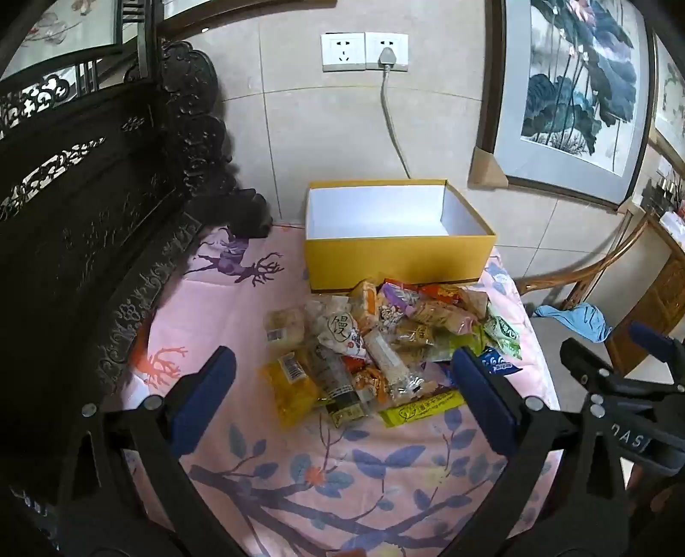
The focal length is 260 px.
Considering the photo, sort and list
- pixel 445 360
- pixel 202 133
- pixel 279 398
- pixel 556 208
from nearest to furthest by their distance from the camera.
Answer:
pixel 279 398 → pixel 445 360 → pixel 202 133 → pixel 556 208

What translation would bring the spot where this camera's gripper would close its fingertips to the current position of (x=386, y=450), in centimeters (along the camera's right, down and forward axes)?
(5.6, 18.2, 13.8)

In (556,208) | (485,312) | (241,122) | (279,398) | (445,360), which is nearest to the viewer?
(279,398)

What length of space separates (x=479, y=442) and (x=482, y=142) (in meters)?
0.559

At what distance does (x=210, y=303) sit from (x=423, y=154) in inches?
21.25

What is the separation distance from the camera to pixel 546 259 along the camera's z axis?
0.701 m

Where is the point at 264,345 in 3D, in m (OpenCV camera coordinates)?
(-0.120, 0.112, 0.386)

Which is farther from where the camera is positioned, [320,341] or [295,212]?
[295,212]

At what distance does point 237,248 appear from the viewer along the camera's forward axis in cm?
56.6

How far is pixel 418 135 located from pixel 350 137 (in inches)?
5.83

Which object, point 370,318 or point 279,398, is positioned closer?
point 279,398

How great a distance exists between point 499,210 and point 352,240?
476 millimetres

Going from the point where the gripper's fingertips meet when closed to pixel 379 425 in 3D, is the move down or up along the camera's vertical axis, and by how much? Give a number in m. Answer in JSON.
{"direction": "down", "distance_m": 0.159}

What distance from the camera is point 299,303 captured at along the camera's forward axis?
1.467ft

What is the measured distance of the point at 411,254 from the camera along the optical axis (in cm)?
40.4

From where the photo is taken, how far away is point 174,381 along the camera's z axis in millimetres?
326

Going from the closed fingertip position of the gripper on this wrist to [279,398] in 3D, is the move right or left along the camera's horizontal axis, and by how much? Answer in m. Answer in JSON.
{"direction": "left", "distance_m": 0.076}

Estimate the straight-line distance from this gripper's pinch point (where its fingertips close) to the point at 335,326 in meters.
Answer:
0.208

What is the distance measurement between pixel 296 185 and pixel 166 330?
1.398 ft

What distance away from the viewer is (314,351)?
0.352 metres

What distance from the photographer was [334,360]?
1.106 feet

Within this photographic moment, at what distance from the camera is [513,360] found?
308mm

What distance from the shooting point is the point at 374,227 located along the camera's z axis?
1.976 feet

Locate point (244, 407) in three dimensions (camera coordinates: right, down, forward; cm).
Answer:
(-13.4, 18.3, 31.1)

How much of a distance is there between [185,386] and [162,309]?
445 millimetres

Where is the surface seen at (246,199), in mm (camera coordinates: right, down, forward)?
(-207, -160, 531)

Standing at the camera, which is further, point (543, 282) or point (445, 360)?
point (543, 282)
